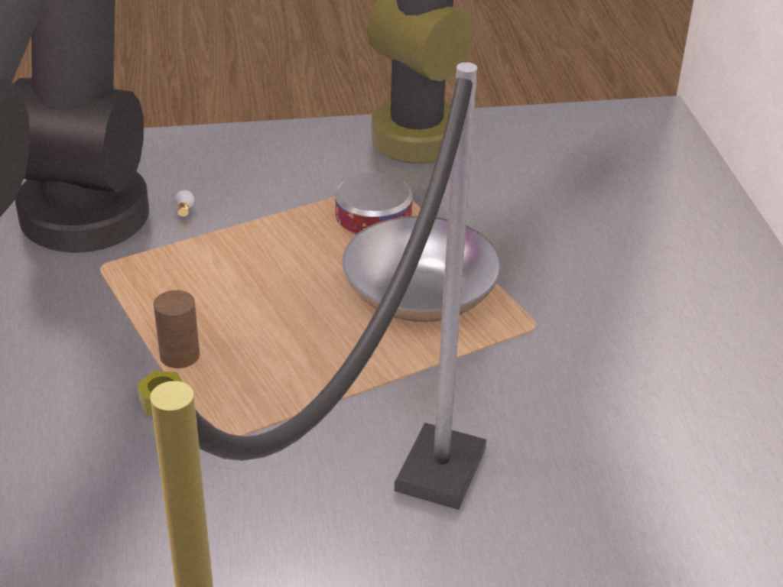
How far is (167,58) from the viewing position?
11.933 ft

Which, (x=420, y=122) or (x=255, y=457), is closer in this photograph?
(x=255, y=457)

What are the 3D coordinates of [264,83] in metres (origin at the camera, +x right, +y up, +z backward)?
(-0.355, 0.589, -3.531)

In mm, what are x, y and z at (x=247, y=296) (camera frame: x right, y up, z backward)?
(-147, -3, -1285)

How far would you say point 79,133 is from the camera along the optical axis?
127.1 centimetres

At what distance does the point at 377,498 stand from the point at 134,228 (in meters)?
0.462

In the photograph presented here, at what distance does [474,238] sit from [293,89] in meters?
2.290

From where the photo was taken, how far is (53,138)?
1.275 meters

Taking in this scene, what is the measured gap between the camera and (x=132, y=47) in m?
3.689

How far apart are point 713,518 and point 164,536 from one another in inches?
18.07

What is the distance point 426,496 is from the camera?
41.97 inches

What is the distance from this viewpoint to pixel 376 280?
129.7cm

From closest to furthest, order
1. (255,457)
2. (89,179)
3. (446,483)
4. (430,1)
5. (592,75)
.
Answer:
(255,457), (446,483), (89,179), (430,1), (592,75)

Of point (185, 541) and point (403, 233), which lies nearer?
point (185, 541)

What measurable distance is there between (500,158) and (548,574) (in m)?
0.630

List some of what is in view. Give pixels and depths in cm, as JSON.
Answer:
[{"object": "can", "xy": [371, 200], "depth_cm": 136.4}, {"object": "cylinder", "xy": [177, 329], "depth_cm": 116.4}]

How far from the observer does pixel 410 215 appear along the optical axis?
1.386 metres

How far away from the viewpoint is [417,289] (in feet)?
4.242
